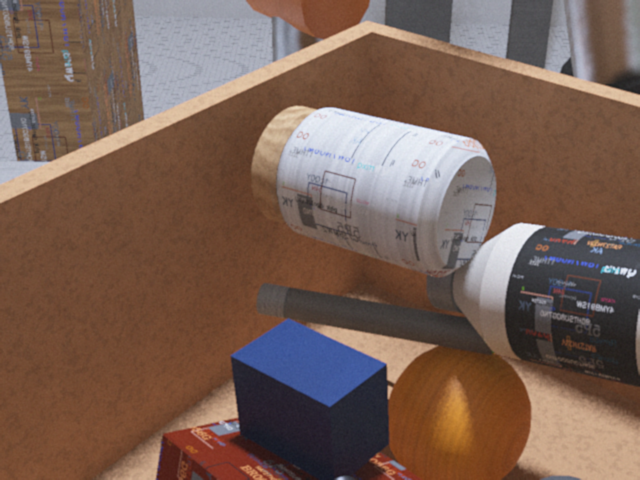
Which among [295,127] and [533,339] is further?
[295,127]

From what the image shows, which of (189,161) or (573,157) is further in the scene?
(573,157)

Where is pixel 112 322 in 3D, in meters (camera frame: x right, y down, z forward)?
(-0.097, 0.039, 0.474)

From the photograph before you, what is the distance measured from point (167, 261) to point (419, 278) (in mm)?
185

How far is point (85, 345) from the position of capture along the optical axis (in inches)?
18.30

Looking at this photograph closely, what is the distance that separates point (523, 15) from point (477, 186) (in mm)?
2681

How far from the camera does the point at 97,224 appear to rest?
445 mm

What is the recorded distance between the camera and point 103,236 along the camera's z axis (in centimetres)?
45.0

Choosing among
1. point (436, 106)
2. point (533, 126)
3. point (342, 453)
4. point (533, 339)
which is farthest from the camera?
point (436, 106)

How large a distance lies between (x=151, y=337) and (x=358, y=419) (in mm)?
159

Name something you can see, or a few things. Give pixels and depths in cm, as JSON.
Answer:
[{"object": "jar", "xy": [376, 187], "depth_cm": 42.2}, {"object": "marker", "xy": [370, 317], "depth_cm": 47.7}]

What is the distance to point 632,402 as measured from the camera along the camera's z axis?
0.552m

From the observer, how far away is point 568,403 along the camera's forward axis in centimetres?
55.1

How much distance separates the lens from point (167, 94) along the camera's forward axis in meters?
3.088

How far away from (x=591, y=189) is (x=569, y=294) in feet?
0.416

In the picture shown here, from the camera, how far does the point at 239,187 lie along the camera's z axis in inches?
20.30

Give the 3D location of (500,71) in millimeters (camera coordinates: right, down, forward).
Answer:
(93, -86, 520)

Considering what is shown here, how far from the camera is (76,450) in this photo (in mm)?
485
